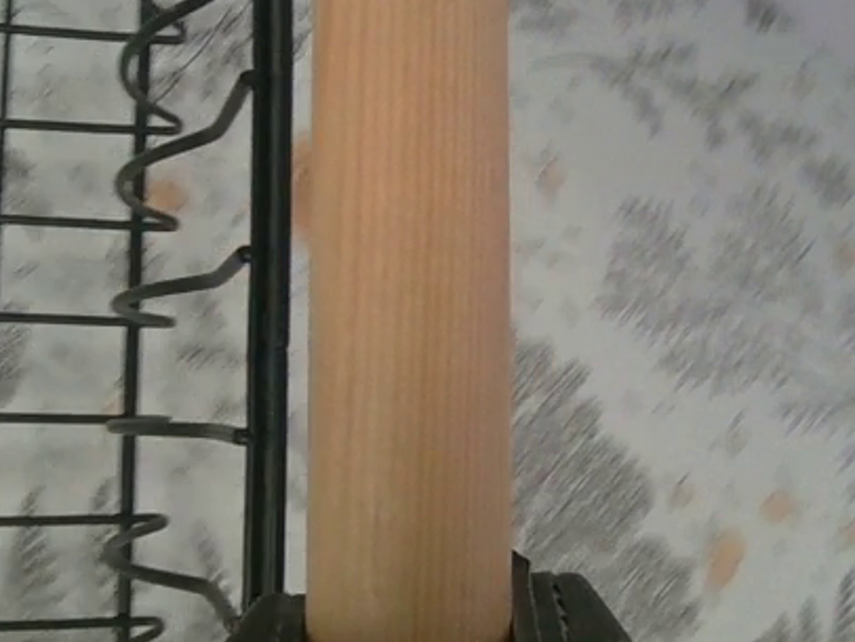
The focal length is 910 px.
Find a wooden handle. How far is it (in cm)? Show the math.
Pixel: (409, 499)
Edges: (312, 315), (508, 315)
Apparent size = 508 − 312 = 196 px
Physical size ≈ 2.0 cm
Depth = focal length × physical size ÷ apparent size = 910 × 2.0 ÷ 196 = 9.3 cm
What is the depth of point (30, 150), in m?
0.265
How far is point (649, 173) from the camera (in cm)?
31.0
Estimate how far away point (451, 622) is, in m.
0.084
